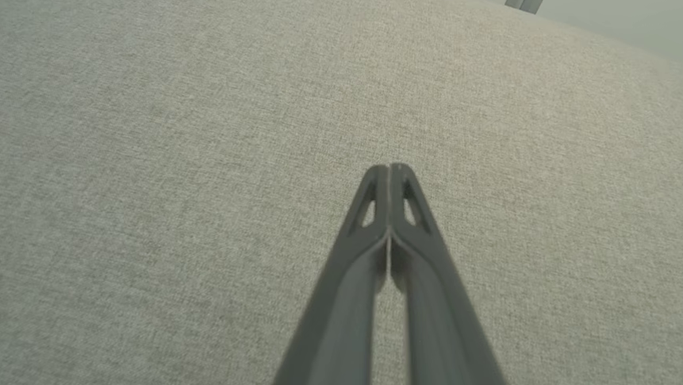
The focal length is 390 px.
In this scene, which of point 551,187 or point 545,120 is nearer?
point 551,187

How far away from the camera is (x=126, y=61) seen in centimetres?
22.9

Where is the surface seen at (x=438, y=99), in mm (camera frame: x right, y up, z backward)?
(65, 62, -247)

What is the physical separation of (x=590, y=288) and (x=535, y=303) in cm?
3.3

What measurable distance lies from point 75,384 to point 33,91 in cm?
15.2

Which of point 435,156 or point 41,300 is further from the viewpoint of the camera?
point 435,156

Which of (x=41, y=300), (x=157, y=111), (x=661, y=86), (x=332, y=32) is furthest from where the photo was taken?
(x=661, y=86)

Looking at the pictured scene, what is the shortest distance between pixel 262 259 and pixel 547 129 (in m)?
0.199

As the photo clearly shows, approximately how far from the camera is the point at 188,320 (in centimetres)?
15.7

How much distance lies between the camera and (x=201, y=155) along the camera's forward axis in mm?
195

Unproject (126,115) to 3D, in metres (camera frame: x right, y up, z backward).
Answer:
(-0.110, 0.040, -0.204)

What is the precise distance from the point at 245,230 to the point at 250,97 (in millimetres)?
86

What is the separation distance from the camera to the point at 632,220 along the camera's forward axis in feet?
0.678

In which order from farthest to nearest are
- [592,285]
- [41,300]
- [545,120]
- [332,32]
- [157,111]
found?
[332,32], [545,120], [157,111], [592,285], [41,300]

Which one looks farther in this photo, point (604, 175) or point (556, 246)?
point (604, 175)

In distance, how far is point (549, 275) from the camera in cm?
18.2

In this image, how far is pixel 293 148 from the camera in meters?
0.205

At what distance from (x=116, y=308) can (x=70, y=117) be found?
0.105m

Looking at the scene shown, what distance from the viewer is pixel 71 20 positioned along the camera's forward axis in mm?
251

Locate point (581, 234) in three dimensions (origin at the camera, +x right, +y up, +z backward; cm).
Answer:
(12.9, -2.3, -19.7)

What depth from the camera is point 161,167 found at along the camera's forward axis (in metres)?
0.189

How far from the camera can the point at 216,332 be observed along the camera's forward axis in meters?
0.156

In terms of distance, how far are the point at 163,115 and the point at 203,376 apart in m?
0.129
